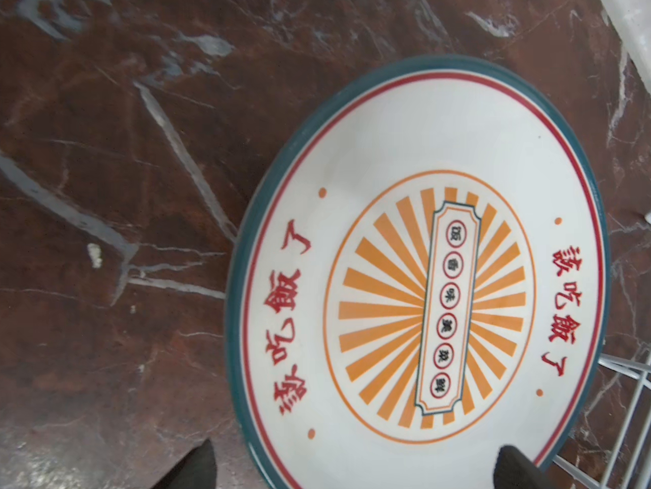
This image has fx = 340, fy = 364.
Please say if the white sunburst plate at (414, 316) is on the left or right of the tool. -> Right.
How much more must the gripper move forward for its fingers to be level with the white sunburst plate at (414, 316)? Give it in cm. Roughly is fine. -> 7 cm.
